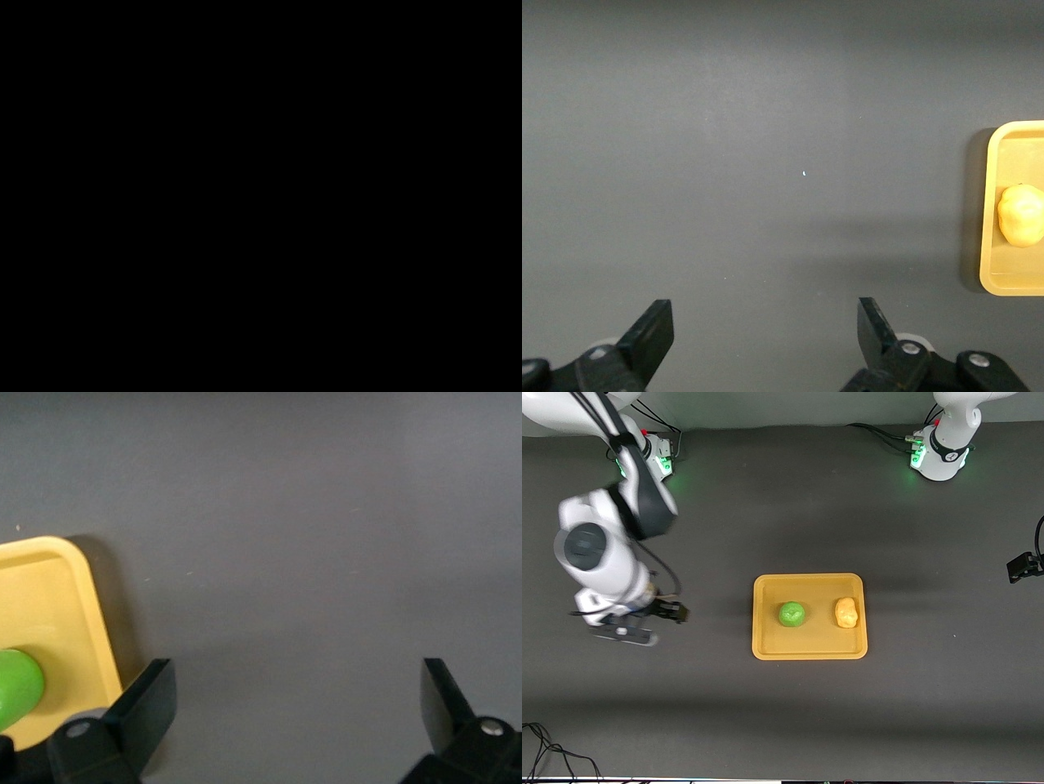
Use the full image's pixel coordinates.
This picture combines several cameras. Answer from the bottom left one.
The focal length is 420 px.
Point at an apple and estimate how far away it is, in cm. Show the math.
Position in the image: (2, 690)
Opposite edges: (6, 648), (6, 728)
Apparent span = 728 - 648 = 80 px
Actual span ≈ 7.4 cm
Depth = focal length × actual span / apparent span = 420 × 7.4 / 80 = 38.9 cm
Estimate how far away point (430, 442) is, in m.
0.422
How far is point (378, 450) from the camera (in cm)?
41.9
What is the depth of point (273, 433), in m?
0.411
